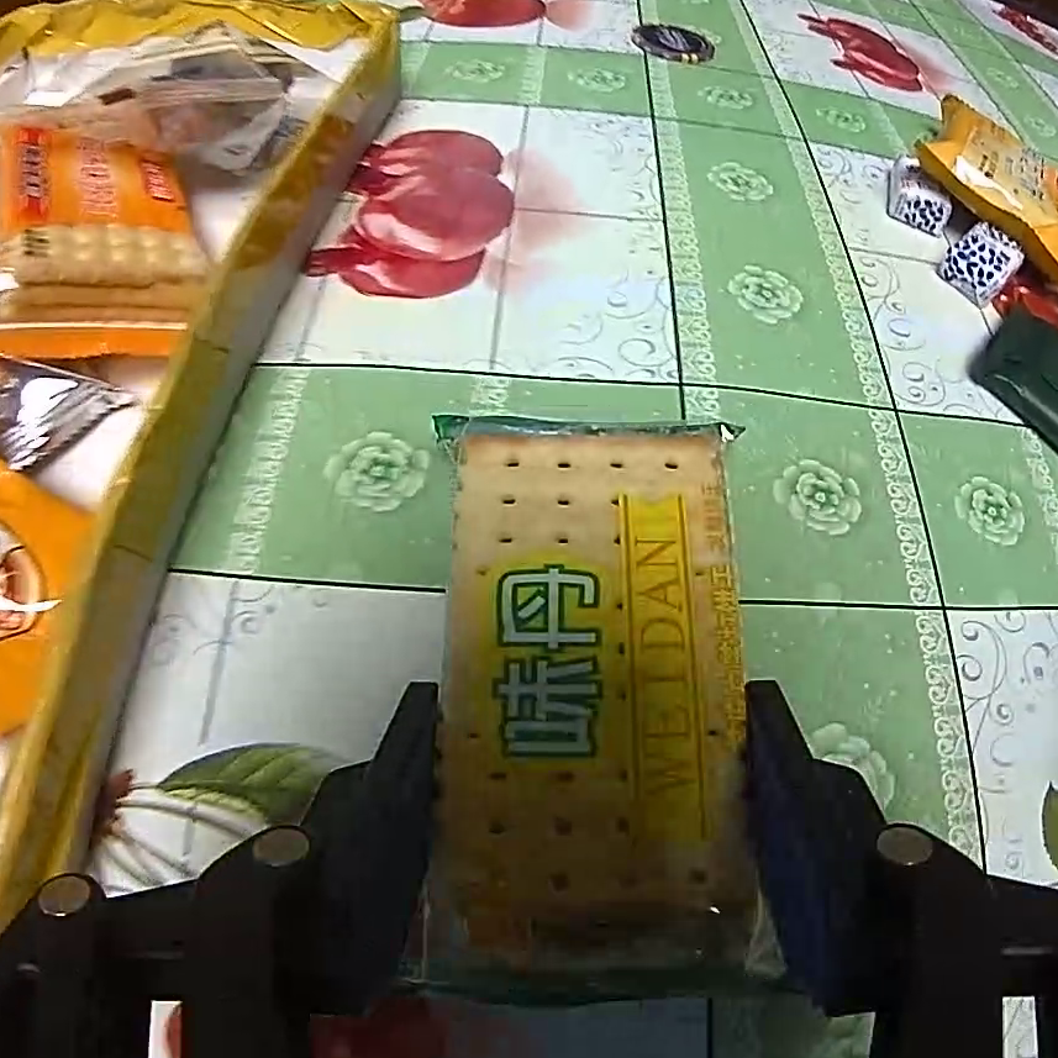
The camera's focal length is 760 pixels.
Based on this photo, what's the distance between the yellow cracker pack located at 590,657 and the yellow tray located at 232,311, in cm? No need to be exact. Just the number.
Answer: 11
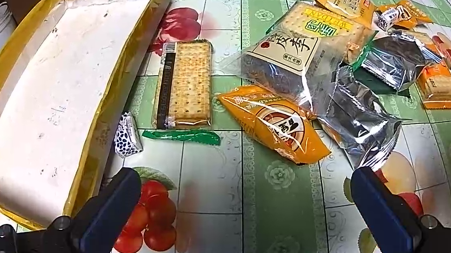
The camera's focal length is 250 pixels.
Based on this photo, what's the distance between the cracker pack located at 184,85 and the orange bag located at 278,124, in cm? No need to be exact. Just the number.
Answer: 8
